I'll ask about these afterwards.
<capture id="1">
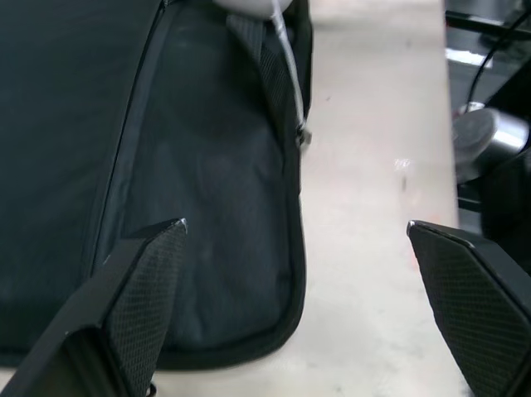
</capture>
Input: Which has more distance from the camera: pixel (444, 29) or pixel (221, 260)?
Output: Pixel (444, 29) is the more distant one.
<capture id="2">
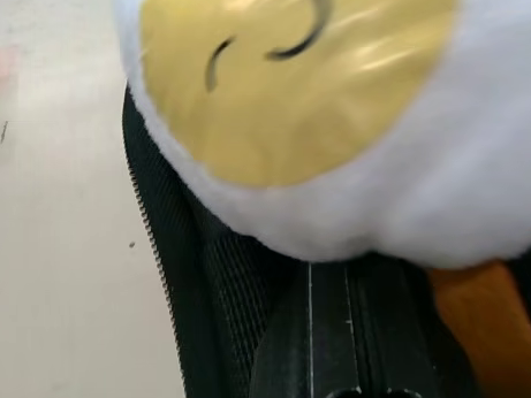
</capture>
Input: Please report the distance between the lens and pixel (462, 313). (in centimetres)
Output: Around 6.6 cm.
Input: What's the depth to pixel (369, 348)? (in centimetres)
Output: It's about 6.1 cm away.
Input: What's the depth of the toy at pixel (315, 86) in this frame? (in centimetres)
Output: Its depth is about 5.8 cm.
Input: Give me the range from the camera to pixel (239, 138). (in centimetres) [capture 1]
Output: The depth is 20.9 cm.
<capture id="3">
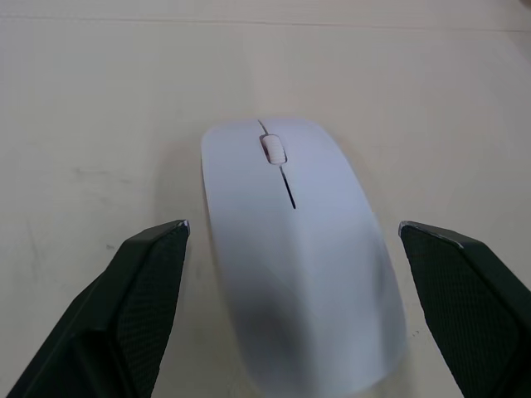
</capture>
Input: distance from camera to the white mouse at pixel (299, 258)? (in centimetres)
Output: 9.9 cm from the camera.
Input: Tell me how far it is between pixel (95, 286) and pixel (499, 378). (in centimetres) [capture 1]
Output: Best guess: 8.1 cm.
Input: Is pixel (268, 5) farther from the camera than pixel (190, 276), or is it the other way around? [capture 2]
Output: Pixel (190, 276) sits farther back.
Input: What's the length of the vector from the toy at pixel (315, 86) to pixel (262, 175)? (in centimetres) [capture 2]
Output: My estimate is 1.4 cm.
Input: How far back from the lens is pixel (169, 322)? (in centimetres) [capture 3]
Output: The camera is 8.0 cm from pixel (169, 322).
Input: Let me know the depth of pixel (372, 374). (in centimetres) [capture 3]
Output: 9.3 cm, roughly.
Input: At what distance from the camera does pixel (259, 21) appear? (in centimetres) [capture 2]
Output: Roughly 6.2 cm.
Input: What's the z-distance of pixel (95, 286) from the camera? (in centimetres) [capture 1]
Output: The camera is 6.4 cm from pixel (95, 286).
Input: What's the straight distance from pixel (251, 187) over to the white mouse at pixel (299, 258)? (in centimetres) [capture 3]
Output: Straight line: 3.1 cm.
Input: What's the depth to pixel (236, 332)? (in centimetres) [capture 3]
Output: Maybe 9.8 cm.
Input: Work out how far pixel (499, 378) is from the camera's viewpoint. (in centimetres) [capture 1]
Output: It's about 6.3 cm away.
